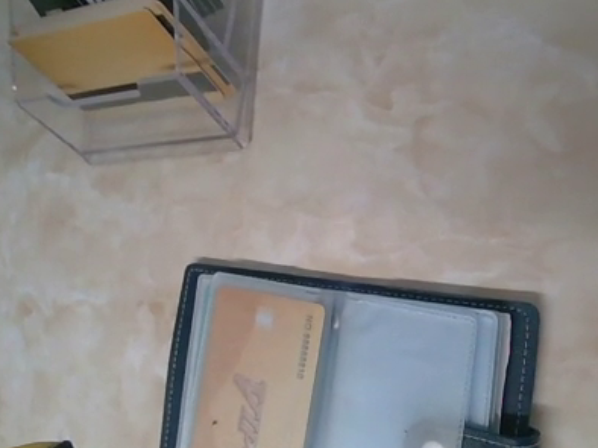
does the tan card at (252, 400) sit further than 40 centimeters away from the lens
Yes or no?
No
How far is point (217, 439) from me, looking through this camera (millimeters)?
249 millimeters
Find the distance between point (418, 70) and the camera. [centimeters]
24.0 centimeters
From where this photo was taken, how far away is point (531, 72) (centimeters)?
21.4 centimeters
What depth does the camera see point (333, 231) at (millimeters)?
248 millimeters
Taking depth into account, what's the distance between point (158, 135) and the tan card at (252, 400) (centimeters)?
14.2 centimeters
